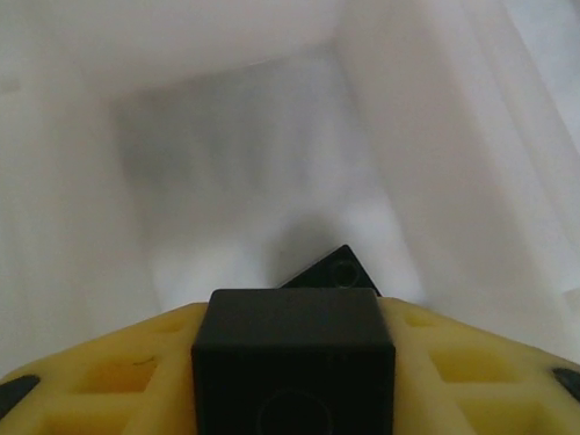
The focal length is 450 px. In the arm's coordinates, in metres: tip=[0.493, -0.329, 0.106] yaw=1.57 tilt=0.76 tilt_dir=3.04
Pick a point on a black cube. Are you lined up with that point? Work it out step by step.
Black cube: at (294, 361)
Where the gripper would land, going straight down: (294, 323)
Error right in the picture: about -0.003 m
Error up in the picture: about -0.004 m
Picture right, in the arm's axes = (cos(yaw), sin(yaw)) = (cos(1.57), sin(1.57)) = (0.001, 1.000)
Picture up, in the arm's axes = (-sin(yaw), cos(yaw)) = (-1.000, 0.001)
Move = error right * picture right + error up * picture up = -0.003 * (0.001, 1.000) + (-0.004) * (-1.000, 0.001) = (0.004, -0.003) m
Goal = tip + move = (0.493, -0.329) + (0.004, -0.003) = (0.497, -0.332) m
Distance to move = sqrt(0.004^2 + (-0.003)^2) = 0.005 m
Lined up (within 0.02 m)? 0.005 < 0.02, so yes
